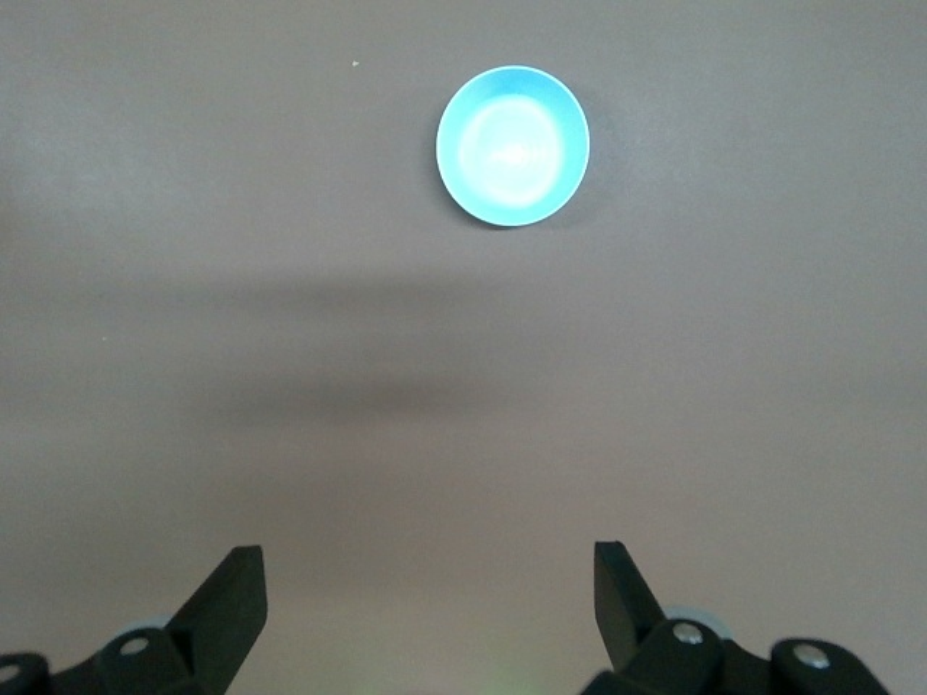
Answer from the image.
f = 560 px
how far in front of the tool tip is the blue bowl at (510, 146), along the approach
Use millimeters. Looks like 340 mm.
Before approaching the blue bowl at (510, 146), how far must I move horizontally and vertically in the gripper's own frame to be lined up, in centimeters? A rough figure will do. The alignment correction needed for the blue bowl at (510, 146) in the gripper frame is 5 cm right and 20 cm up.
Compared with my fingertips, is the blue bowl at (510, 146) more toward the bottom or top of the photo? The blue bowl at (510, 146) is closer to the top edge than the fingertips.
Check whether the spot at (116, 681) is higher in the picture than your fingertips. No.
